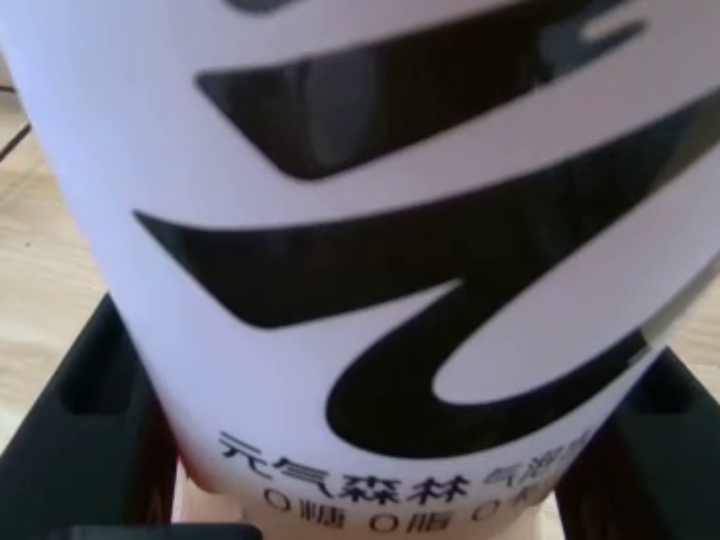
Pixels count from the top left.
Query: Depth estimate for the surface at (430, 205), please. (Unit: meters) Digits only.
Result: 0.047
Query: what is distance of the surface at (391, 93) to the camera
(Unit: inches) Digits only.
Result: 1.6
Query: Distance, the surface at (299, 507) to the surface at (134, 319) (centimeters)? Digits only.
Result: 3.2
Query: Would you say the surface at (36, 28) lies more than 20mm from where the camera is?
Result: Yes
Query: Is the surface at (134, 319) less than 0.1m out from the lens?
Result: Yes
